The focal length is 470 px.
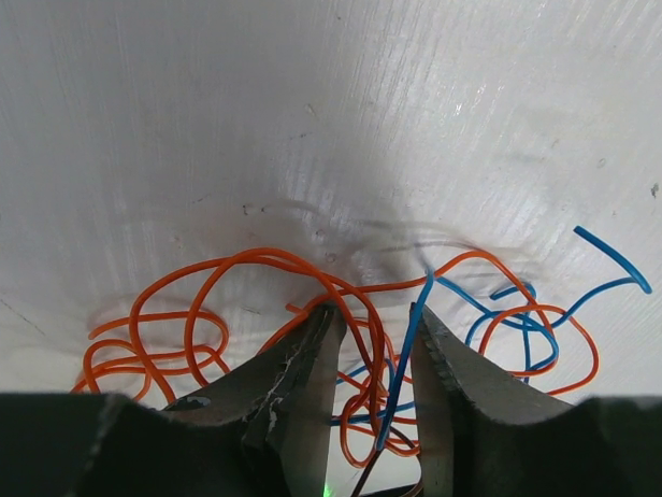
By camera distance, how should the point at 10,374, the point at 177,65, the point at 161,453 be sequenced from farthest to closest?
1. the point at 10,374
2. the point at 177,65
3. the point at 161,453

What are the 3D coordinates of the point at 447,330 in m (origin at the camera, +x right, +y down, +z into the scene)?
(0.029, 0.020, 0.112)

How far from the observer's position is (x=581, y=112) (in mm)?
104

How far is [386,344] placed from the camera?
0.525ft

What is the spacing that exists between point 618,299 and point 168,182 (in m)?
0.172

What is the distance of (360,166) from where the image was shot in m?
0.105

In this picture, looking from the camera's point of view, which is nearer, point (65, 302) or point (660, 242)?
point (65, 302)

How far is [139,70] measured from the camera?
82 millimetres

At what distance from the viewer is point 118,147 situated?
0.093 meters

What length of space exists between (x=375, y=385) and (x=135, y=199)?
0.094m

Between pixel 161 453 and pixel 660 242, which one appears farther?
pixel 660 242

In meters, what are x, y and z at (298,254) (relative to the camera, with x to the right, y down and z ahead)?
(-0.008, 0.002, 0.123)

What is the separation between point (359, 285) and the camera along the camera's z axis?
0.139 m

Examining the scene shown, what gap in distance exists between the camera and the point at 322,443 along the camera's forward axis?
0.115 m

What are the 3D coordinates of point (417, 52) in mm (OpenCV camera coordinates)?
(16, -37, 87)

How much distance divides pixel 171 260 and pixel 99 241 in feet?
0.053

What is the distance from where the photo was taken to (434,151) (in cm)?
10.6

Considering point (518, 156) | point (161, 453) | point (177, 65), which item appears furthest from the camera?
point (518, 156)

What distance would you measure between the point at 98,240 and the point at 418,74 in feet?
0.256

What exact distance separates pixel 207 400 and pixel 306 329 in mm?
44

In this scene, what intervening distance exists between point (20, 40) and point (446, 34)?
0.229 ft

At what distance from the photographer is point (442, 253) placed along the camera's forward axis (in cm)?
13.4

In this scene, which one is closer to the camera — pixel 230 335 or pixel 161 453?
pixel 161 453
